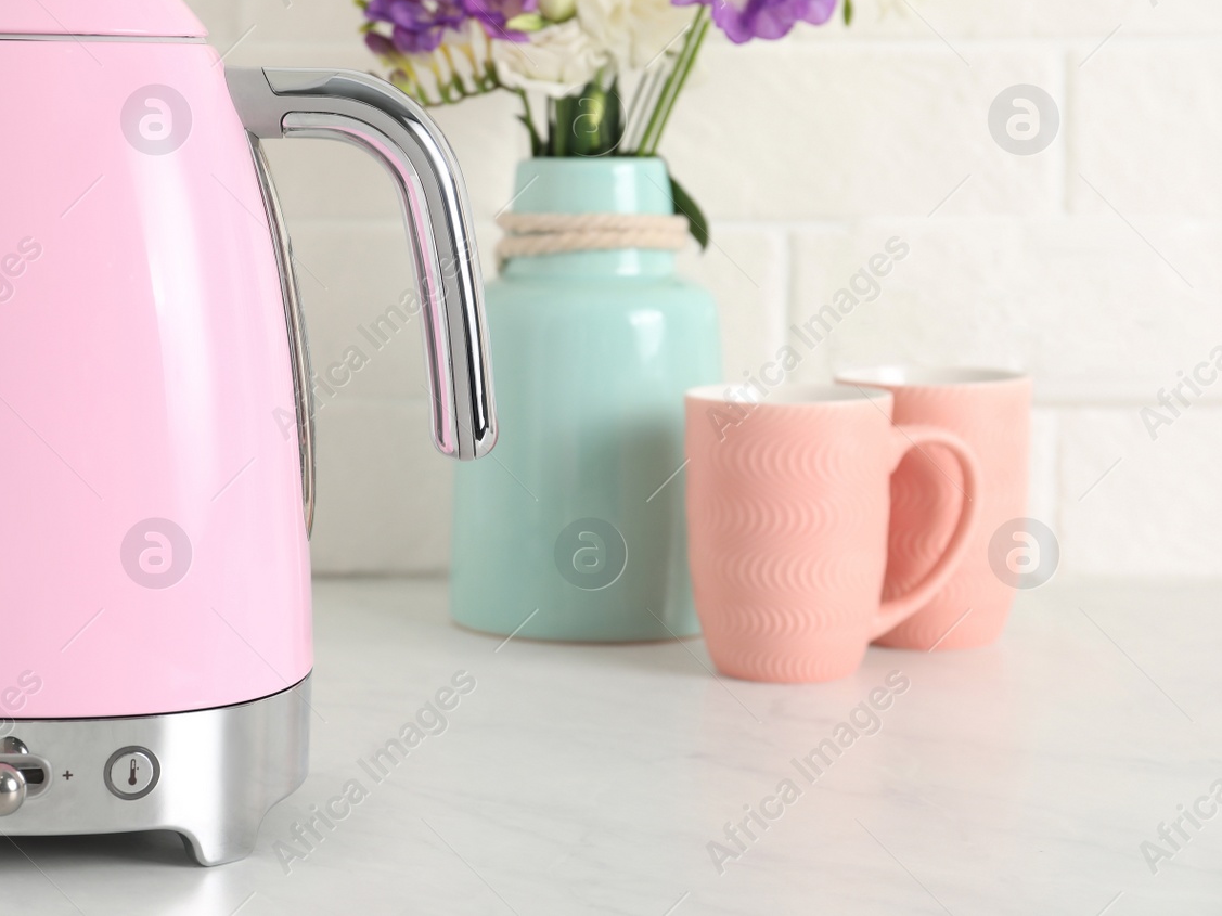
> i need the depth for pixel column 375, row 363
38.5 inches
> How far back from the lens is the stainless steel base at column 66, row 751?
25.2 inches
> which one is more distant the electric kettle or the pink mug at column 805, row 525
the pink mug
